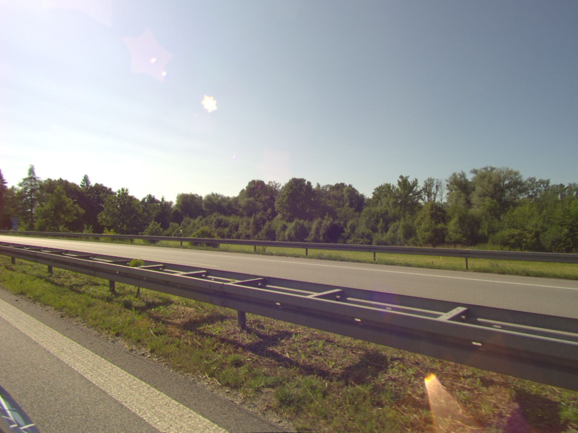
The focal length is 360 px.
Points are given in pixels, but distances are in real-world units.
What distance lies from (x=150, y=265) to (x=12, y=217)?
3198 inches

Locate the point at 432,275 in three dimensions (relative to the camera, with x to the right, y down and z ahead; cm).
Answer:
(463, 185, 1173)

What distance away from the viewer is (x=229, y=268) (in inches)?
513

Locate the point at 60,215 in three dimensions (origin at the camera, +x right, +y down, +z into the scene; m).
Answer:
(-34.02, -0.18, 53.12)

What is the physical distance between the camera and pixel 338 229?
5540 cm

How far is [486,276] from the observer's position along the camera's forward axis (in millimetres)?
11772

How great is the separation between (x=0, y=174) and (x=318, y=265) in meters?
91.3

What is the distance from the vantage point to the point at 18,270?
10824 millimetres

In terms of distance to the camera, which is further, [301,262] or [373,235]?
[373,235]

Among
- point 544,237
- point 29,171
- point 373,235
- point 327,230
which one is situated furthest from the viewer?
point 29,171

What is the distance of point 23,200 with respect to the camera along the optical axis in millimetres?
63078

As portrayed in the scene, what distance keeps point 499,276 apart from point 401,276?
10.8 ft

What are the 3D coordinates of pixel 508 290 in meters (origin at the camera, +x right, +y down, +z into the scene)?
(5.36, 1.77, 8.88)

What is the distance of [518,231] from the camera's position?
36.2 metres

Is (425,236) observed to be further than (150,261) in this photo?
Yes

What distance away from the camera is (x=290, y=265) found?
14.7 meters

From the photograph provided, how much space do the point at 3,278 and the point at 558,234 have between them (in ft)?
135

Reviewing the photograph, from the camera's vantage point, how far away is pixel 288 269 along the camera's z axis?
1305cm

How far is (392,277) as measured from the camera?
1107 cm

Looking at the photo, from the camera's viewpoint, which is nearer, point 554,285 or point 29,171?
point 554,285

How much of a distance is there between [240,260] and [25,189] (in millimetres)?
65571

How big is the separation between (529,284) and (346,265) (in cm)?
684

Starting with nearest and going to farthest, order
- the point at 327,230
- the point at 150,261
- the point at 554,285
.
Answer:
the point at 554,285 → the point at 150,261 → the point at 327,230
